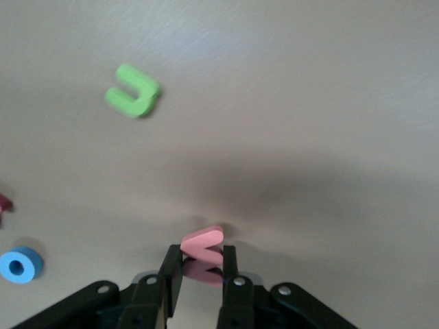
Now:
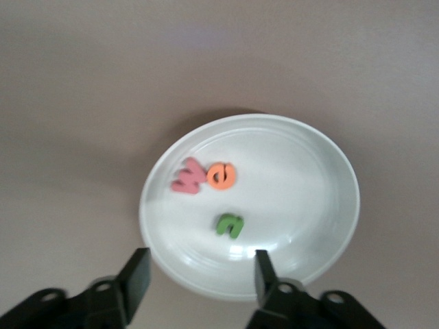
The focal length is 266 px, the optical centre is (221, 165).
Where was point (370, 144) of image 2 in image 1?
out of view
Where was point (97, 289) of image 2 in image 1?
on the gripper
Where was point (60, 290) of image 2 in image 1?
on the gripper
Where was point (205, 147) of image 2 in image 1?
out of view
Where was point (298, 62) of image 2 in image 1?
out of view
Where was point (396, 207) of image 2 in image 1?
out of view
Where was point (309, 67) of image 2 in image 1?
out of view
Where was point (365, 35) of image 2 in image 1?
out of view
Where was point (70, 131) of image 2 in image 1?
[429, 199]
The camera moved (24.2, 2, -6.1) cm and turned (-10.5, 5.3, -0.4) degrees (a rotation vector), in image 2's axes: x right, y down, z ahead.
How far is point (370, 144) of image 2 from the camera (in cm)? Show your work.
Same point in image 1: out of view, so can't triangulate
Estimated depth ≈ 24.3 cm
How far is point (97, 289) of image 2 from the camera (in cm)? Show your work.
Same point in image 1: it moves with the camera, so can't triangulate
Estimated depth ≈ 11.1 cm
